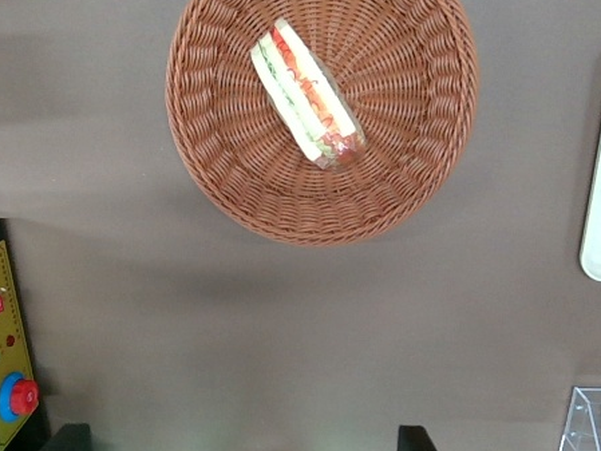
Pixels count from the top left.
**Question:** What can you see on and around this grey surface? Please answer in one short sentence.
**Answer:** There is a wrapped sandwich in a brown woven basket, part of a yellow panel with a red knob, a white object and a clear plastic object.

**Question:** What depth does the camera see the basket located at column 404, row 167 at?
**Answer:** roughly 557 mm

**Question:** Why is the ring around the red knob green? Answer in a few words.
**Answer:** It's blue, not green.

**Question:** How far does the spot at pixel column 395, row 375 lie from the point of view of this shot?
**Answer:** roughly 654 mm

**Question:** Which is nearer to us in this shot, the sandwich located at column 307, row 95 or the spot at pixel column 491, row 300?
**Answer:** the sandwich located at column 307, row 95

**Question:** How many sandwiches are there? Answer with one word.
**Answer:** One

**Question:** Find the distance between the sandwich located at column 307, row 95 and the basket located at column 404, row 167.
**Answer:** roughly 151 mm

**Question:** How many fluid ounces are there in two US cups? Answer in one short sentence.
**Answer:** Two US cups hold 16 US fluid ounces.

